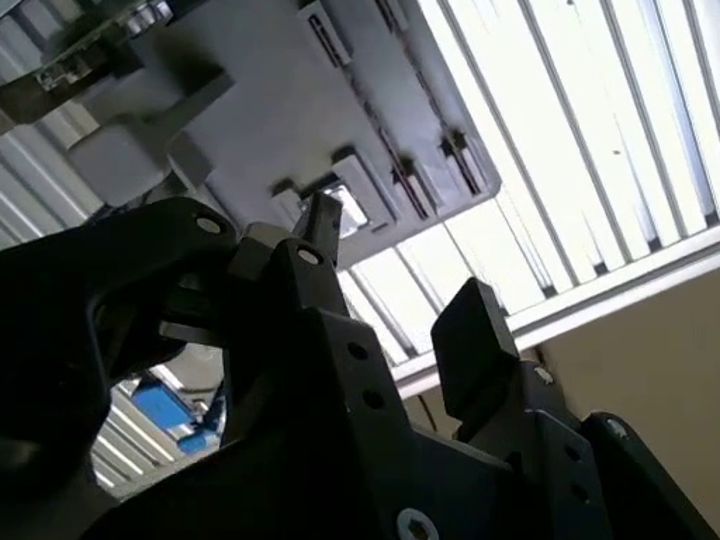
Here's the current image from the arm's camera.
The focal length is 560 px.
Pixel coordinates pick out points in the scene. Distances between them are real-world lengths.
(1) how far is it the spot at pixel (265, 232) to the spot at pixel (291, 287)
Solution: About 2.6 centimeters, straight-line.
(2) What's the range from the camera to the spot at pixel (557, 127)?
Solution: Around 34.8 centimeters.
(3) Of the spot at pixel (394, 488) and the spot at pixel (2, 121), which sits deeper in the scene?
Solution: That would be the spot at pixel (2, 121).
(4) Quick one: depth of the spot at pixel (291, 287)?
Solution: 10.1 centimeters, roughly.
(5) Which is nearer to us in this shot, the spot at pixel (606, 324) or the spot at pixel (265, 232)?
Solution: The spot at pixel (265, 232) is nearer.
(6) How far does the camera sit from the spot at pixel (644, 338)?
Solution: Estimated at 44.6 centimeters.
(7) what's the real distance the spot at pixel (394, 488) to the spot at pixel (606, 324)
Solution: Straight line: 42.3 centimeters.
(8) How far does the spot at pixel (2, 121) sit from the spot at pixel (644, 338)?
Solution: roughly 45.2 centimeters
